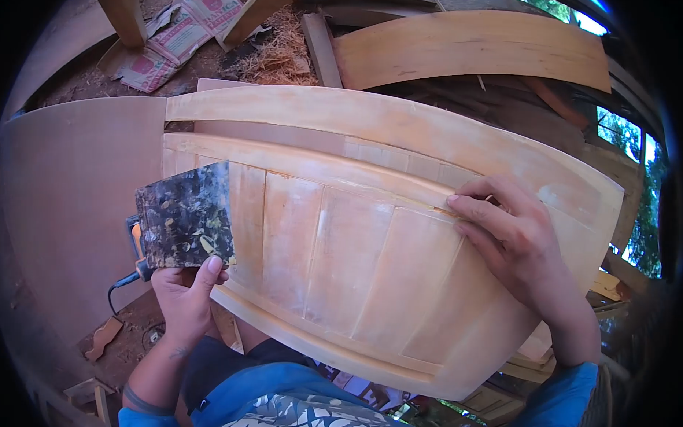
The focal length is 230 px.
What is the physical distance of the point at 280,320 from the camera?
32.6cm

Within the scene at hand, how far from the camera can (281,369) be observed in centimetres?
37.2

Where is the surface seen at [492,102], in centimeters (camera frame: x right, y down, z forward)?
(76.5, -56.6, 84.6)

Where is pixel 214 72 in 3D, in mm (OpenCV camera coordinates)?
(-473, -543, 633)

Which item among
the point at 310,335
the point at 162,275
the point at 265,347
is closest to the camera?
the point at 162,275

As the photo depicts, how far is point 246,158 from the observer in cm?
25.8

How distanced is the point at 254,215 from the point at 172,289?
0.464 feet

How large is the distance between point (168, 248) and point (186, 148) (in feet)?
0.716

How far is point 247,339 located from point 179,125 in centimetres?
76.2

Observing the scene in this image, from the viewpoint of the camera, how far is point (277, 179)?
0.249 m

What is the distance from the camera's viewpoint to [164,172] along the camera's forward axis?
1.131 feet

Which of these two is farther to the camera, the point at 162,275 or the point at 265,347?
the point at 265,347

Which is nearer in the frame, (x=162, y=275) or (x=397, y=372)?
(x=162, y=275)

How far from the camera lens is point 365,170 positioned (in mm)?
211

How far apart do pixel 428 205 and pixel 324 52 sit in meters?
0.969

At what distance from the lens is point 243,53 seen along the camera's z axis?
68.7cm

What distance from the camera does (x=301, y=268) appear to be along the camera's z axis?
0.275 metres

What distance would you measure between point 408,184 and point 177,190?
21.4cm

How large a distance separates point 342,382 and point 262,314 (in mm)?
647

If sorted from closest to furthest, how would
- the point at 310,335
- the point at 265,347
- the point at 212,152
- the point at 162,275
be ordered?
1. the point at 162,275
2. the point at 212,152
3. the point at 310,335
4. the point at 265,347

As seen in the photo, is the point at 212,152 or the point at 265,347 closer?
the point at 212,152

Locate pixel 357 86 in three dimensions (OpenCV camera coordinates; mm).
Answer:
(87, -650, 1024)

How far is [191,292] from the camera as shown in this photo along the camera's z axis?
173 millimetres
